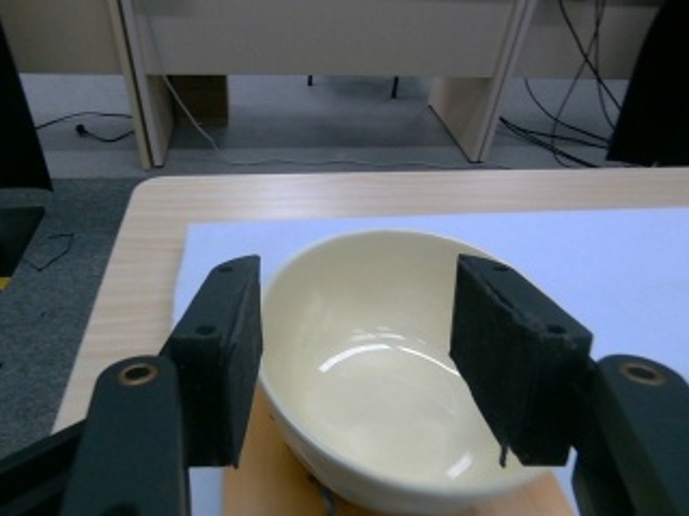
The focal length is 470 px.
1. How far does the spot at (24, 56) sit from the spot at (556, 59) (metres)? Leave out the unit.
1.67
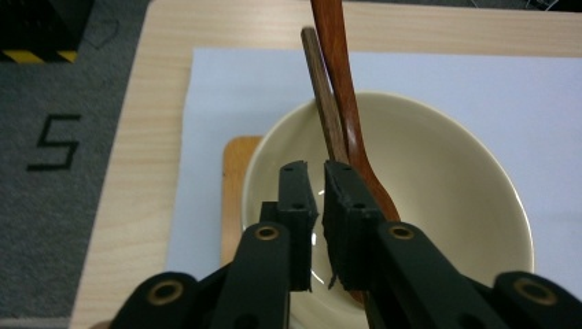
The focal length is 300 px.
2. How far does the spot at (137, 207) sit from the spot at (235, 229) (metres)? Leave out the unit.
0.08
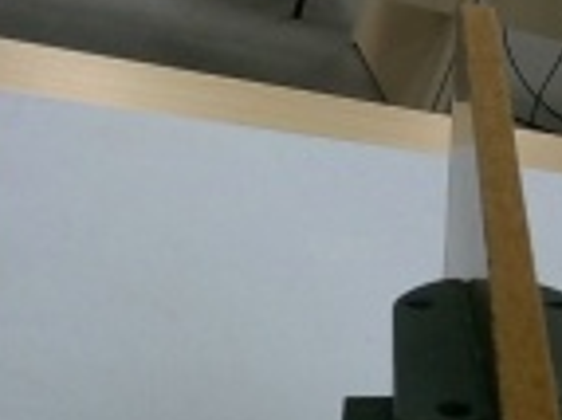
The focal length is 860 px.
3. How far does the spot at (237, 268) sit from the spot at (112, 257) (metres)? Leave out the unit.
0.05
